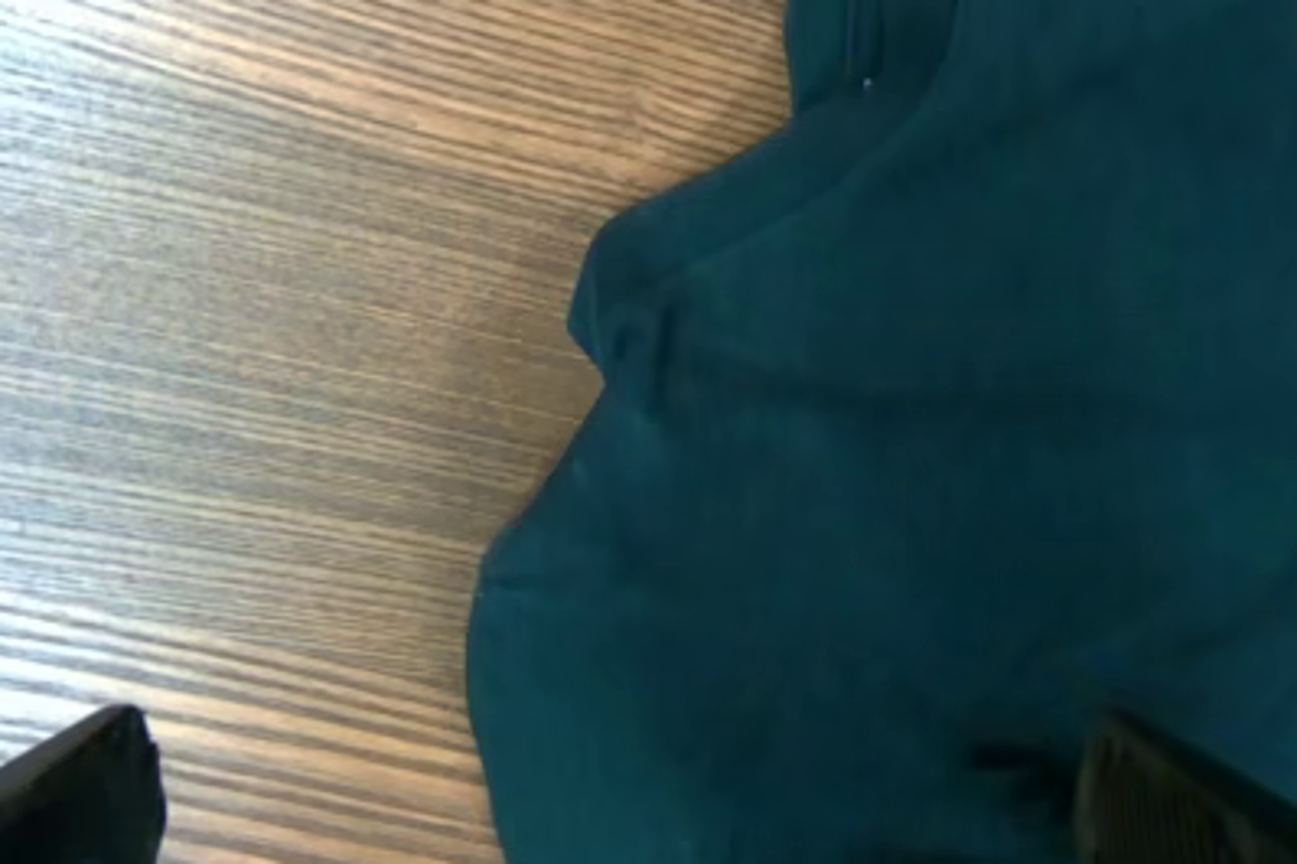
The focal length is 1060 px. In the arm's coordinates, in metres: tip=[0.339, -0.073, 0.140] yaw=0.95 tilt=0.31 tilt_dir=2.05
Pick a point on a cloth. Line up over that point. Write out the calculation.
Cloth: pixel (1129, 357)
Where the gripper would land: (525, 415)
Error right in the image: about 0.148 m
Error up in the image: about 0.012 m
Image right, in the arm's axes = (cos(yaw), sin(yaw)) = (cos(0.95), sin(0.95)) = (0.582, 0.813)
Image up, in the arm's axes = (-sin(yaw), cos(yaw)) = (-0.813, 0.582)
Move = error right * image right + error up * image up = 0.148 * (0.582, 0.813) + 0.012 * (-0.813, 0.582) = (0.076, 0.127) m
Goal = tip + move = (0.339, -0.073) + (0.076, 0.127) = (0.415, 0.054) m
Length of the move = sqrt(0.076^2 + 0.127^2) = 0.148 m
Lined up before the move (within 0.02 m)? 0.148 >= 0.02, so no
